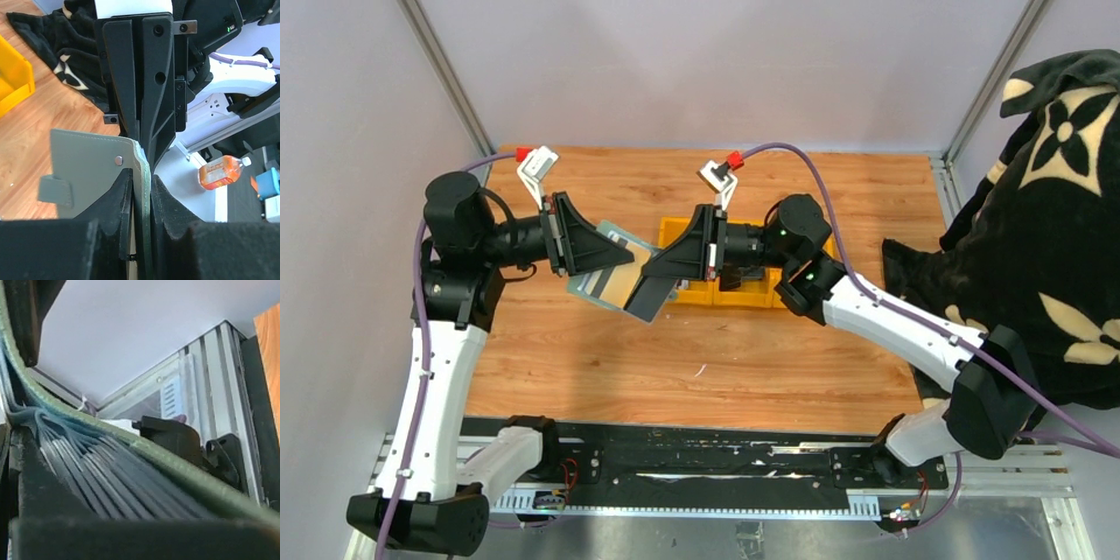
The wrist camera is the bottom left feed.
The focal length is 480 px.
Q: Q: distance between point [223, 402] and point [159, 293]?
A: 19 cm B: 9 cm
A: A
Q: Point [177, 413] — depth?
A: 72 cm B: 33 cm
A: A
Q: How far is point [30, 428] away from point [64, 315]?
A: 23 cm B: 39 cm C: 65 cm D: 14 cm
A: C
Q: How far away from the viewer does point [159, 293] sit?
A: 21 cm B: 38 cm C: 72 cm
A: C
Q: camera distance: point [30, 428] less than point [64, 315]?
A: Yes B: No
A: A
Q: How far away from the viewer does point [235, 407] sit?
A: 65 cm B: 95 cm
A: A
